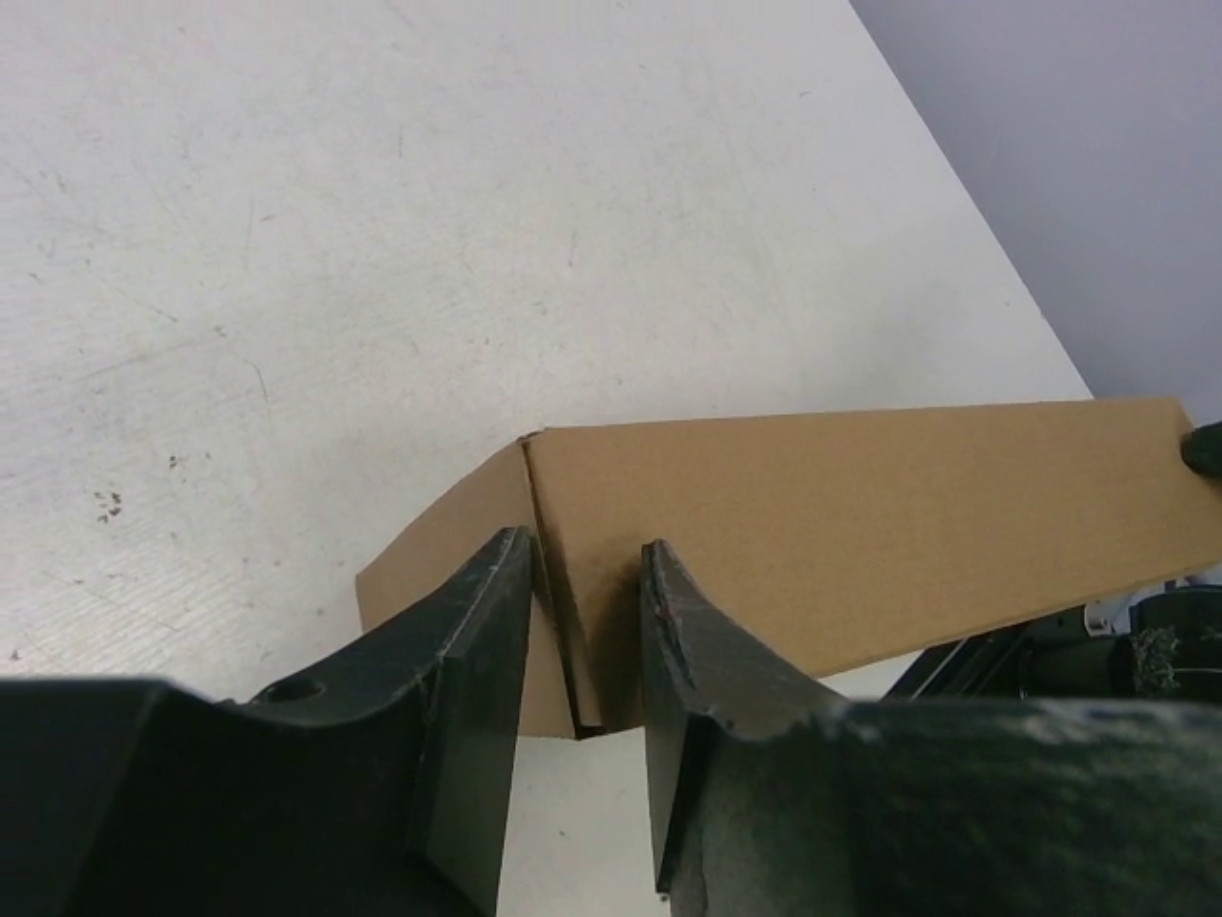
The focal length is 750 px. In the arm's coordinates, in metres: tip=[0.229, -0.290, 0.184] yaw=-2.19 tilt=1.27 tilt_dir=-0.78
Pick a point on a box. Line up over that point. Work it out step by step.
Box: at (867, 535)
Spot straight below the gripper: (581, 553)
Gap right in the picture ≈ 0.076 m
Gap up in the picture ≈ 0.012 m
Picture right, in the arm's axes = (cos(yaw), sin(yaw)) = (cos(-2.19), sin(-2.19)) = (-0.580, -0.814)
Picture up, in the arm's axes = (-sin(yaw), cos(yaw)) = (0.814, -0.580)
Move = gap right * picture right + gap up * picture up = 0.076 * (-0.580, -0.814) + 0.012 * (0.814, -0.580) = (-0.034, -0.069) m
Target = tip + move = (0.229, -0.290) + (-0.034, -0.069) = (0.195, -0.359) m
Length of the move = sqrt((-0.034)^2 + (-0.069)^2) = 0.077 m
Lined up to begin with (within 0.02 m)? 0.077 >= 0.02, so no
